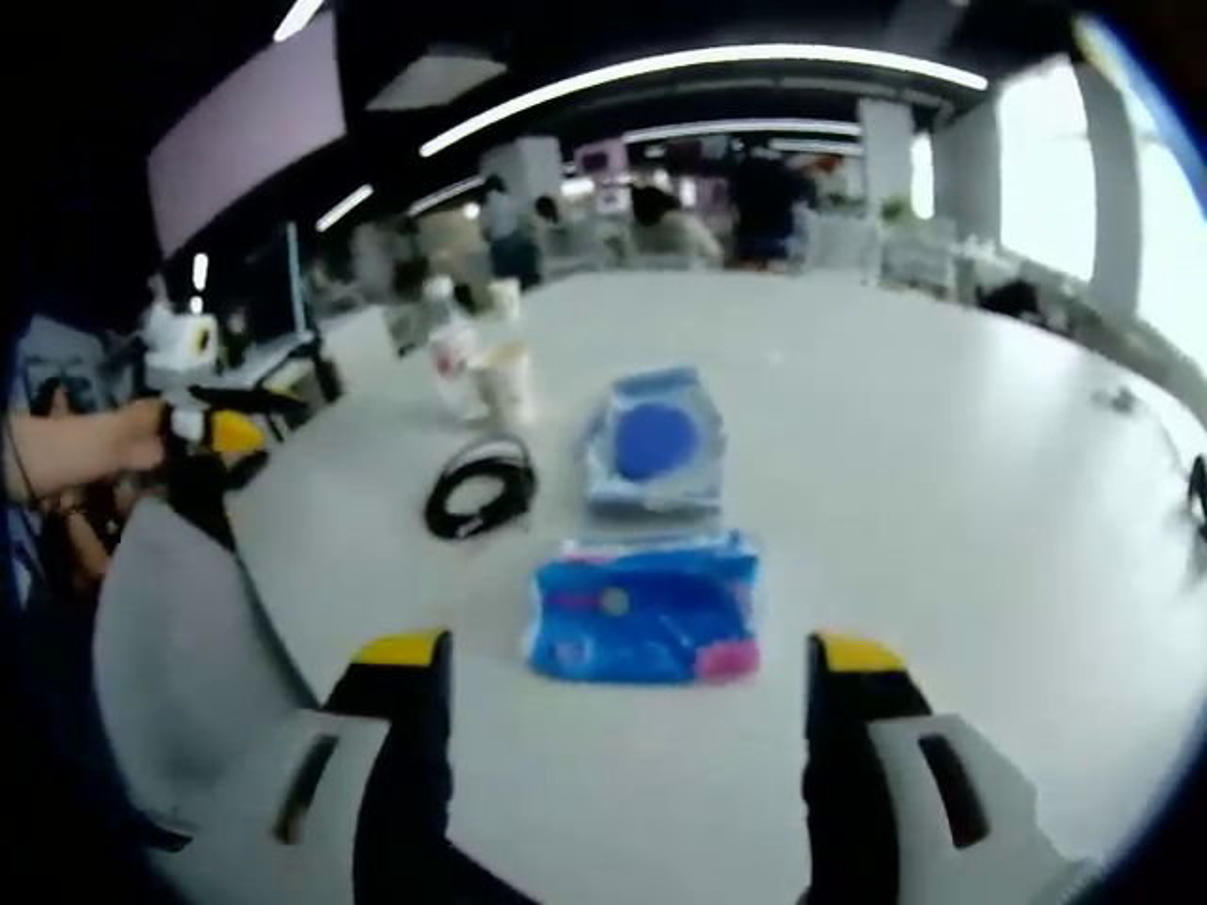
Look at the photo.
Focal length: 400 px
How wide should I open the fingers to get around the paper cup at <500, 368> (millimeters)? No need to be exact. Tell me briefly.
The paper cup at <500, 368> has a width of 59 mm.
